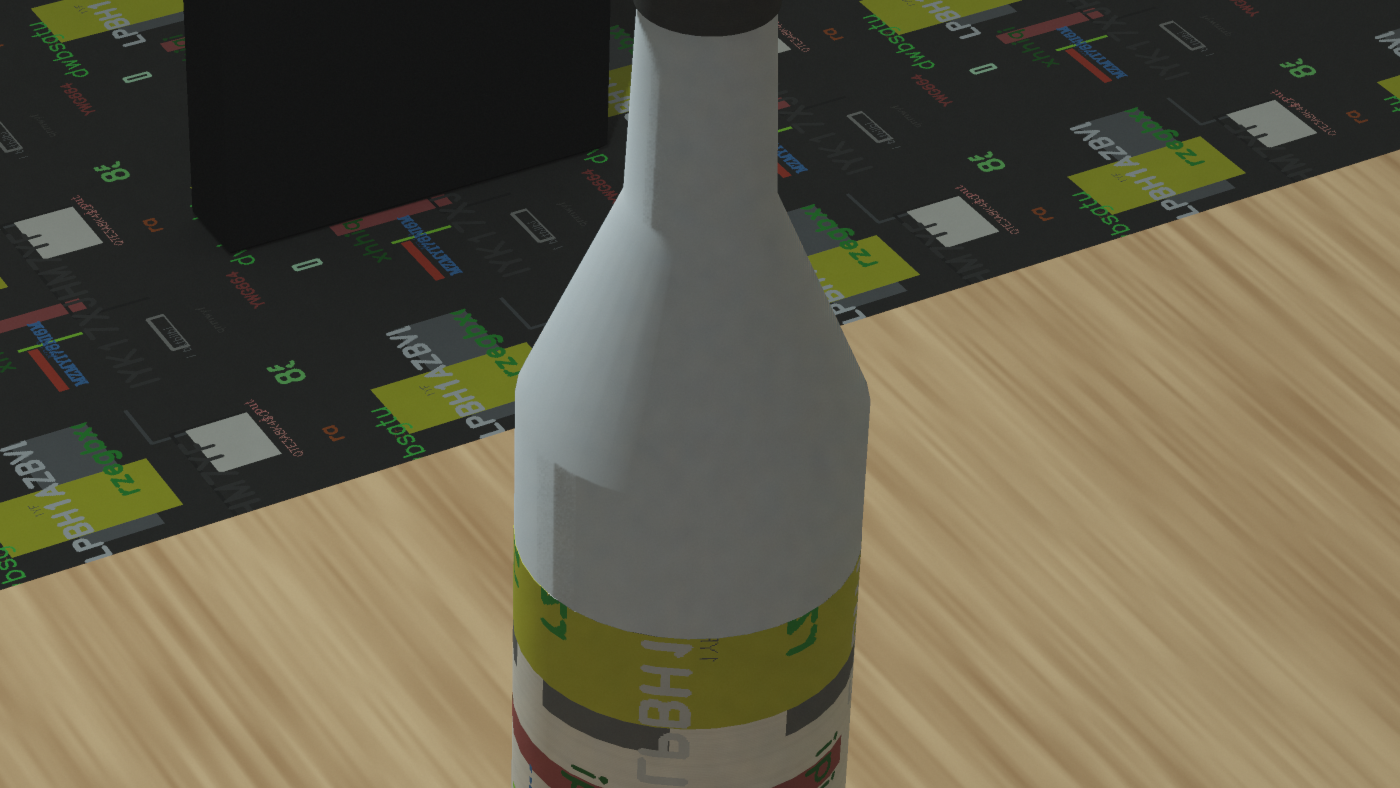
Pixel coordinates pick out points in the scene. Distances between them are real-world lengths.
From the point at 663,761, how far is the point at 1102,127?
171.5 centimetres

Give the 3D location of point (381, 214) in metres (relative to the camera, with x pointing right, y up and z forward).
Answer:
(-0.184, 0.104, 2.517)

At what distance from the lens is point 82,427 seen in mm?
2338

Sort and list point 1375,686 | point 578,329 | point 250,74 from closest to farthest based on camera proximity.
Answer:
point 578,329 < point 1375,686 < point 250,74

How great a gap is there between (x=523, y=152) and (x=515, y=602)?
1.608m

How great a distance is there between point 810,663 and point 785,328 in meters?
0.082

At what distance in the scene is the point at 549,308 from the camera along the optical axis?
2444 millimetres

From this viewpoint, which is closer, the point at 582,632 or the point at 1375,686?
the point at 582,632

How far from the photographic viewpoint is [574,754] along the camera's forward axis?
949 mm

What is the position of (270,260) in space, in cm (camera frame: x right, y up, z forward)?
(-24.4, 7.6, 247.5)

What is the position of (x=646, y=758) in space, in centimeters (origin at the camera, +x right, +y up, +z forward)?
(-1.2, -7.9, 94.0)

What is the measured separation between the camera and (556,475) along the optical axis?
91.1 cm

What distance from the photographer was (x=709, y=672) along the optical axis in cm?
92.5

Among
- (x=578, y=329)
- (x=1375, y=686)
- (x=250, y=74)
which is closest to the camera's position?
(x=578, y=329)

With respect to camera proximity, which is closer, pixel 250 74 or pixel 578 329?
pixel 578 329

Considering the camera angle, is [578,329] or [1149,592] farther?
[1149,592]

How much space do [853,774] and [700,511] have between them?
232 millimetres

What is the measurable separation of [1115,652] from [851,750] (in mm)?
84

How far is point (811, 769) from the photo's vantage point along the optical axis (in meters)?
0.957

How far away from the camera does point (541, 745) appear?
0.957m

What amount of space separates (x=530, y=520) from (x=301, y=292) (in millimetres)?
1535

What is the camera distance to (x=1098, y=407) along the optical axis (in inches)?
49.28

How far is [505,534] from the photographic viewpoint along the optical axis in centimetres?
119.4
